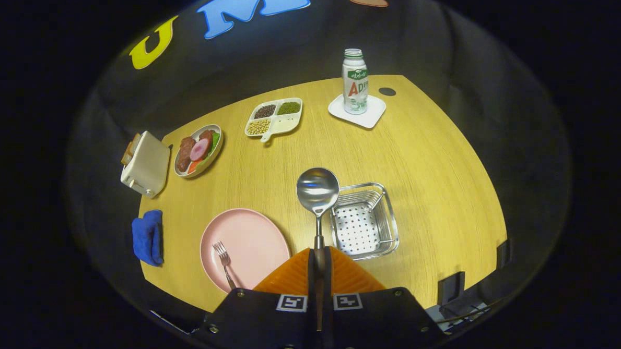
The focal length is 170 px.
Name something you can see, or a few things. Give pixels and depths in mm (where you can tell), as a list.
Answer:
- pink plate (254, 238): 271 mm
- metal spoon (317, 189)
- white toaster (145, 164)
- bottle (355, 82): 321 mm
- blue cloth (147, 236)
- wire cutlery holder (389, 220)

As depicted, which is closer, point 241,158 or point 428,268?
point 428,268

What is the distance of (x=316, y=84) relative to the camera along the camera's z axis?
529 millimetres

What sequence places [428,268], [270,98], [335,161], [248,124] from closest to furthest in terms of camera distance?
[428,268] → [335,161] → [248,124] → [270,98]

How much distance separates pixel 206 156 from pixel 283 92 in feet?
1.178

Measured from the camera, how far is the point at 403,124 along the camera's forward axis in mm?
361

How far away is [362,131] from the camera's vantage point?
37.4 cm

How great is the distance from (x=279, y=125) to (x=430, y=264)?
477 mm

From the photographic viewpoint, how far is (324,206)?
0.499 feet

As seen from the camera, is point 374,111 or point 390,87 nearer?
point 374,111

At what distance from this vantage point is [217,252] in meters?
0.259

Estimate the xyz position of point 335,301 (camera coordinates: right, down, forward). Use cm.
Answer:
(1.1, 6.8, 5.8)

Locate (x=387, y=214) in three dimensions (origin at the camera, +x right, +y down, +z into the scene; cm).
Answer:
(12.3, 7.2, 24.8)

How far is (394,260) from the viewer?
21.2 centimetres

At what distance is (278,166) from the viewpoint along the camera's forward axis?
361 mm

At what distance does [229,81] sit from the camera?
0.476 metres

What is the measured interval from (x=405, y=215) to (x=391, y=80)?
54.6 centimetres

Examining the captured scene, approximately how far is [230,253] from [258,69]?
0.611 m
